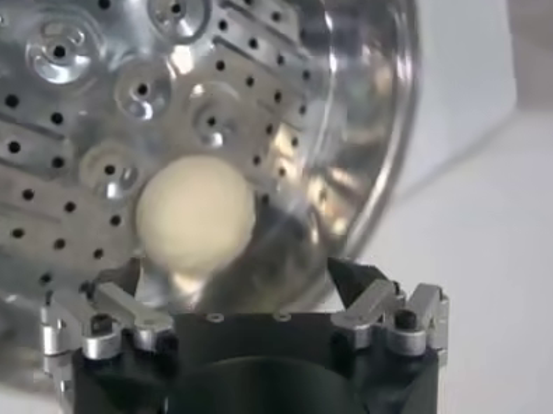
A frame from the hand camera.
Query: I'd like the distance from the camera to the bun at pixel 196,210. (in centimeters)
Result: Somewhere near 27.8 centimeters.
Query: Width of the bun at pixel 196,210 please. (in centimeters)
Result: Probably around 7.8 centimeters.
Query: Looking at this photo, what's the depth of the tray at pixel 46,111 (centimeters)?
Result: 25.2 centimeters from the camera.
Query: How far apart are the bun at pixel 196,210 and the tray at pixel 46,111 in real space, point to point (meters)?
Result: 0.102 meters or so.
